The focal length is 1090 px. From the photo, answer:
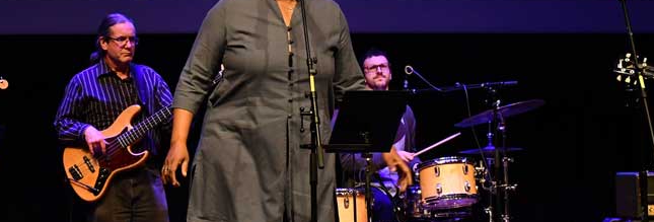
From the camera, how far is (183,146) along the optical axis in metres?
3.76

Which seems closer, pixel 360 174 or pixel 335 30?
pixel 335 30

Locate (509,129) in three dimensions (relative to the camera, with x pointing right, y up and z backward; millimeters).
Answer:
(1330, -133, -7934)

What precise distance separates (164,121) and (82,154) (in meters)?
0.53

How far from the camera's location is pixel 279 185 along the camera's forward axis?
3739mm

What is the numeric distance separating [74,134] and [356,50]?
2.37 m

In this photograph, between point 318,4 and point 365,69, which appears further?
point 365,69

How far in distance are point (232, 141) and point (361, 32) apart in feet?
10.2

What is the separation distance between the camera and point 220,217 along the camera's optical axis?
3762 mm

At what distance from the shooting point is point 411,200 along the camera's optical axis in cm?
676

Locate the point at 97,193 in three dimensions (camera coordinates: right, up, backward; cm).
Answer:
(-127, -46, -604)

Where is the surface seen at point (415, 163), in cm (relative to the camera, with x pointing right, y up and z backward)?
(54, -32, -671)

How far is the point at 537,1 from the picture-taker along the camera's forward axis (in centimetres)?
695

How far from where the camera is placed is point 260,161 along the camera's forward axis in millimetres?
3758

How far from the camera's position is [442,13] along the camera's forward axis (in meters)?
6.85

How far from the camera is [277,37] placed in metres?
3.88

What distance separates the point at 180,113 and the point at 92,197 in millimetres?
2367

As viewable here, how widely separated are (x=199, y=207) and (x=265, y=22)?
698mm

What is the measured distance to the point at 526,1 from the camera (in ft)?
22.8

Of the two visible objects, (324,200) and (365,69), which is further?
(365,69)

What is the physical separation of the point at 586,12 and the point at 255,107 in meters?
3.76
